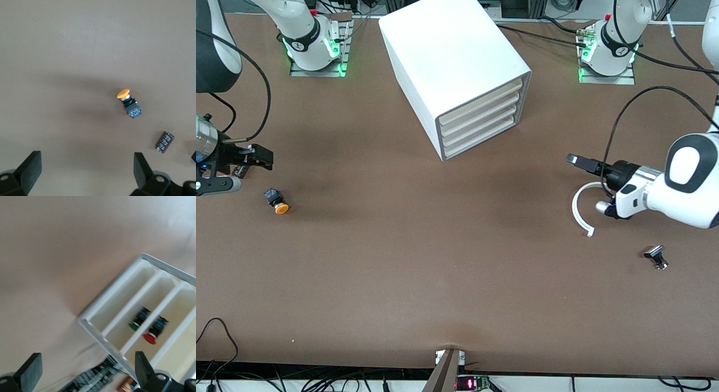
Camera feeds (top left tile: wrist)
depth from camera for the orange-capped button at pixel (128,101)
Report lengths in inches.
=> 17.2in.
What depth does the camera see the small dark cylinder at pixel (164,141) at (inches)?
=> 18.6in.
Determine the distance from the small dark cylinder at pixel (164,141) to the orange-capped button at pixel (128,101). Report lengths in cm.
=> 17.2cm.
